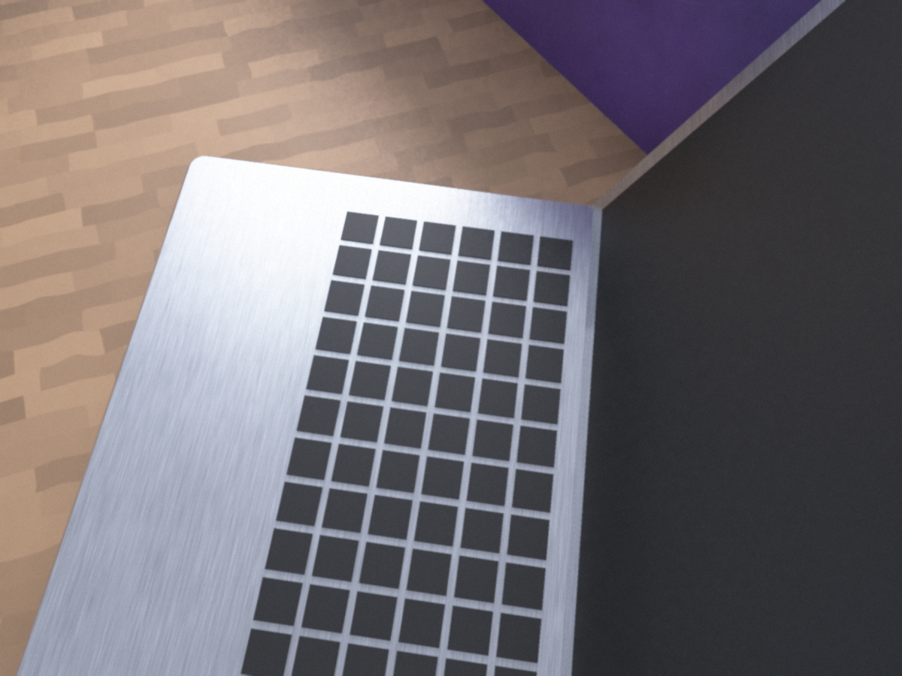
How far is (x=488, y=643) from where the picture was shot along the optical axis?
0.266 meters

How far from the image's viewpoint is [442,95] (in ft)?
1.253

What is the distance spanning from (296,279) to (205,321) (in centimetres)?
4.5

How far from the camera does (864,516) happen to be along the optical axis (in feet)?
0.529

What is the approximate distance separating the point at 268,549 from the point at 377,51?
0.275 m

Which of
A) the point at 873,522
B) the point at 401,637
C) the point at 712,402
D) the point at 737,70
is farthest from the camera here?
the point at 737,70

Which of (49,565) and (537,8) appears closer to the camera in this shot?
(49,565)

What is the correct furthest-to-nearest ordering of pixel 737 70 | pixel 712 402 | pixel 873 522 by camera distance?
pixel 737 70
pixel 712 402
pixel 873 522

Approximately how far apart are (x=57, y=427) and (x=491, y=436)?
0.193 metres

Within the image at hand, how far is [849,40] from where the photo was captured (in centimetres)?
20.6

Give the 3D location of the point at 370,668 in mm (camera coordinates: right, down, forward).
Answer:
(-30, 125, 262)

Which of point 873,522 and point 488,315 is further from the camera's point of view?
point 488,315

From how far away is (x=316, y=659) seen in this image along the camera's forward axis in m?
0.263

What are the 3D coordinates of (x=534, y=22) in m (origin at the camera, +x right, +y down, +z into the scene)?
(0.046, -0.174, 0.381)

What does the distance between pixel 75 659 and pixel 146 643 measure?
2.7 centimetres

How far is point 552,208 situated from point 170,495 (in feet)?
0.715

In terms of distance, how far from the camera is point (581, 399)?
304 mm

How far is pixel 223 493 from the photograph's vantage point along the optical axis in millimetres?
287

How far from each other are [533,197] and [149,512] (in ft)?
0.741

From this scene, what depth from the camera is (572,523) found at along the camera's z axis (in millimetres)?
284

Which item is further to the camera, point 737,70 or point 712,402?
point 737,70

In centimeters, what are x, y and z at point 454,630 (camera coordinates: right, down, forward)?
(0.1, 11.3, 26.8)

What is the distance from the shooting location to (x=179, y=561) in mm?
276
